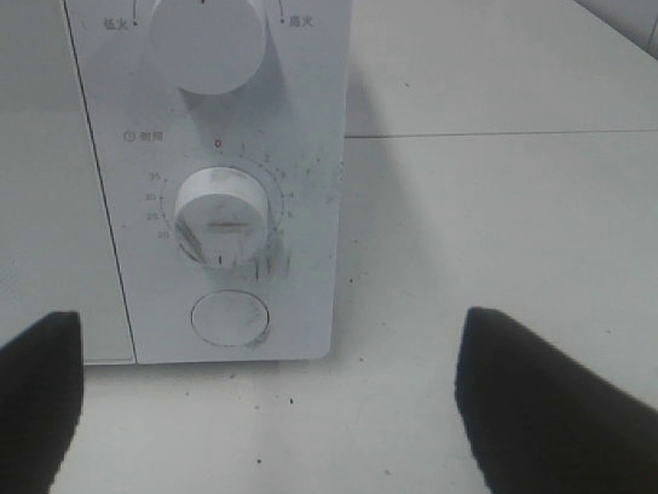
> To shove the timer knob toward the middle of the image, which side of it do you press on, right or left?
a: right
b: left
b
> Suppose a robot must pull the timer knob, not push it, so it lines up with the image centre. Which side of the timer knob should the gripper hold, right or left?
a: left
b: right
b
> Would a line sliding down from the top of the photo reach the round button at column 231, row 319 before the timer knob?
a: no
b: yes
a
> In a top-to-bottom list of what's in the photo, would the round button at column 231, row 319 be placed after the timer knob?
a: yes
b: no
a
